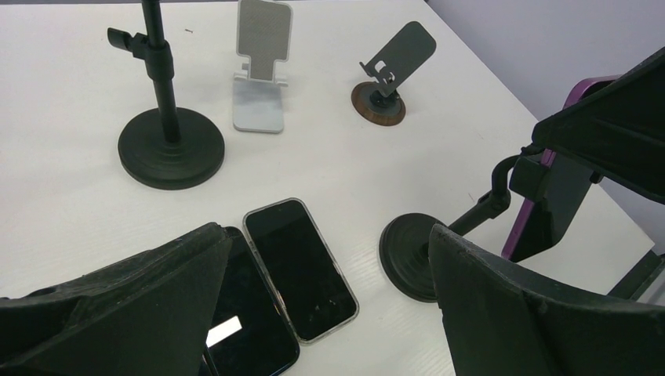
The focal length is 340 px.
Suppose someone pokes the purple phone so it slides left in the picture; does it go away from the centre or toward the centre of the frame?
toward the centre
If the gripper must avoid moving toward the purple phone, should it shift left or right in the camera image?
left
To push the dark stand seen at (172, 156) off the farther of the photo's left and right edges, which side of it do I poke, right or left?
left
